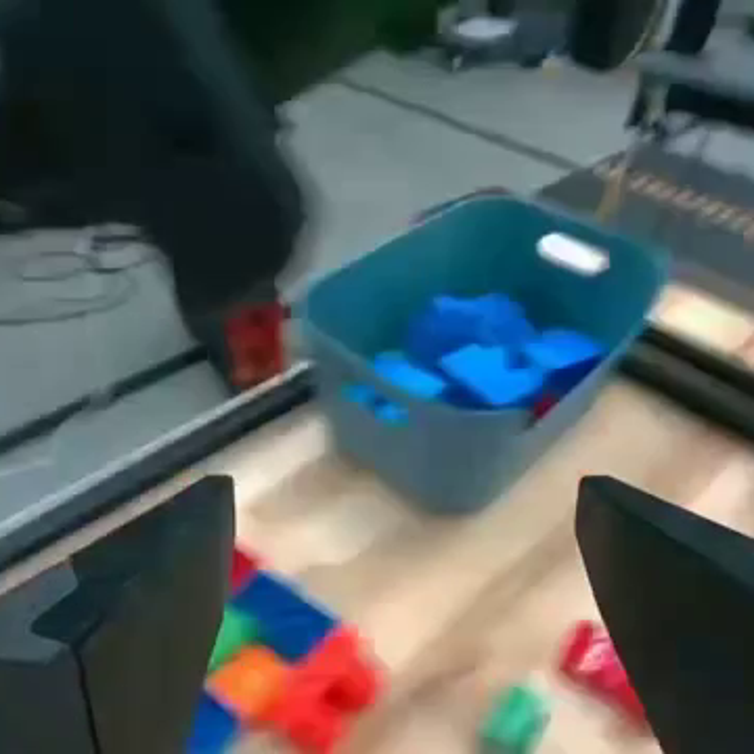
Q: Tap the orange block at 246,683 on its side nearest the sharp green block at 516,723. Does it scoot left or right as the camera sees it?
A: left
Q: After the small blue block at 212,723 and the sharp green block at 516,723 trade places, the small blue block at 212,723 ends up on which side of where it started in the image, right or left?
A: right
